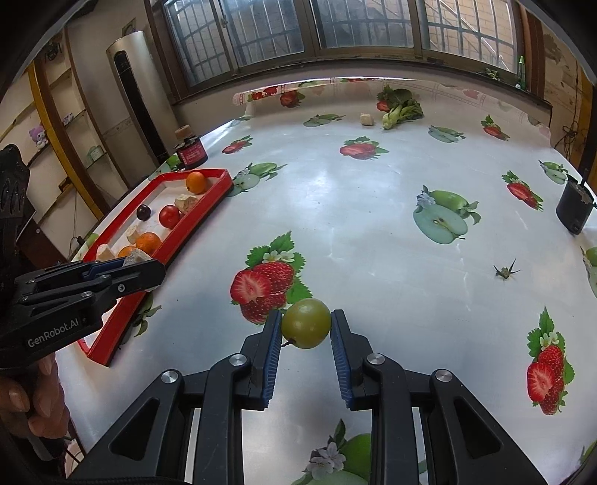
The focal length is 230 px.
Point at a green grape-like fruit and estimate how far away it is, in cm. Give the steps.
Position in the image: (308, 320)
Endpoints: (292, 342), (322, 302)
Apparent size = √((322 - 292)² + (342 - 302)²) = 50 px
Real size ≈ 2.6 cm
Distance from the camera = focal length × real size / apparent size = 230 × 2.6 / 50 = 12.0 cm
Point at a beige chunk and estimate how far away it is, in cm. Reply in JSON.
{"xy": [365, 118], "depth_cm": 37.6}
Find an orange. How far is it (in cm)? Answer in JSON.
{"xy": [196, 179], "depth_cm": 30.2}
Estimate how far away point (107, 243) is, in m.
0.290
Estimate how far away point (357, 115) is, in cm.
43.6
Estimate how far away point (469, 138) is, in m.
0.315
